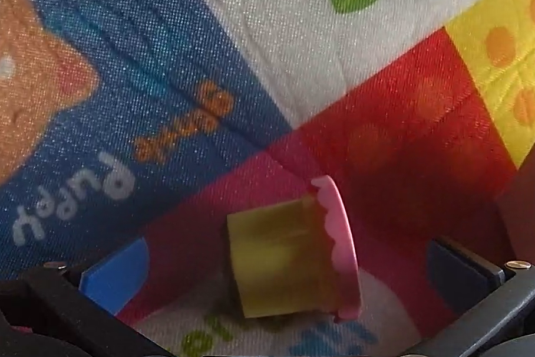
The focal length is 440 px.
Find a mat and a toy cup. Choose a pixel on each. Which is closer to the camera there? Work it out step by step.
Mat: pixel (165, 25), depth ≈ 20.1 cm
Toy cup: pixel (293, 258), depth ≈ 13.6 cm
Compare the depths: 13.6 < 20.1
Closer: toy cup
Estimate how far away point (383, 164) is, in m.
0.21
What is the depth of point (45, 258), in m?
0.16
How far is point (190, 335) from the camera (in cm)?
14.8
